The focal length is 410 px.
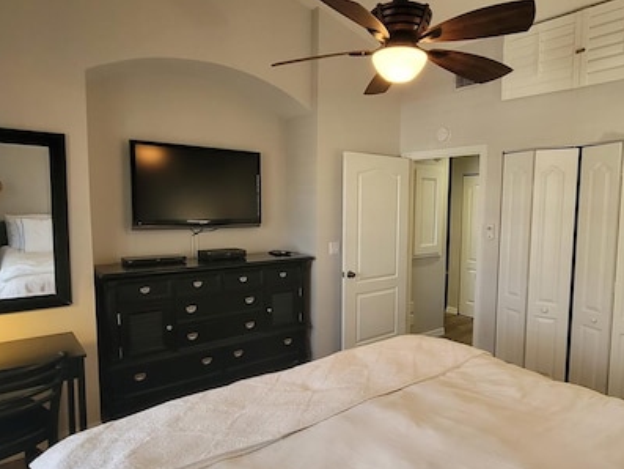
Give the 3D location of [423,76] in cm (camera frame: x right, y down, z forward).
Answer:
(108, -150, 387)

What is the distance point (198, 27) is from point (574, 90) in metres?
2.80

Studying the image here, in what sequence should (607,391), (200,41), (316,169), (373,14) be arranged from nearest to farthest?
(373,14) < (607,391) < (200,41) < (316,169)

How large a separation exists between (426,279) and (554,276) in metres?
1.88

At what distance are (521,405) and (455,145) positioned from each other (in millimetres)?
2639

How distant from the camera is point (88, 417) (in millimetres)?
2859

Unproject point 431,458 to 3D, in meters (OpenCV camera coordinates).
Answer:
(0.39, 0.72, 1.28)

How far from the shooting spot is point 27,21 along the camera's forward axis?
2.57m

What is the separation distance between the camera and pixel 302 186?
3.93 meters

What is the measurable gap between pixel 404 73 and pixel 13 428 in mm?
2463

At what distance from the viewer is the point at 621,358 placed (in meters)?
2.60

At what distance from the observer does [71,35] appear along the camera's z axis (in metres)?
2.70

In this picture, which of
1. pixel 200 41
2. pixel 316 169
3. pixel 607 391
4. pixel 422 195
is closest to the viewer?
pixel 607 391

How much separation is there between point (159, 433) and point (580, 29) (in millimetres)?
3490

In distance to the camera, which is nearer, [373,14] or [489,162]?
[373,14]

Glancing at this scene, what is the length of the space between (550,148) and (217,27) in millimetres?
2682

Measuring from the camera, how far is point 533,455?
1.26 metres

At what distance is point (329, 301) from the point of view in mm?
3919

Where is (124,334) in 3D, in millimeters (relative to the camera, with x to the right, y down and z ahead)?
(-1263, 686, 2947)

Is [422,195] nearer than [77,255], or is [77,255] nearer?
[77,255]

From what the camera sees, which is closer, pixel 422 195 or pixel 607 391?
pixel 607 391

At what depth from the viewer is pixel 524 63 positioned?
3.11 metres

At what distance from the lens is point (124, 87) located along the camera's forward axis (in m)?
3.35
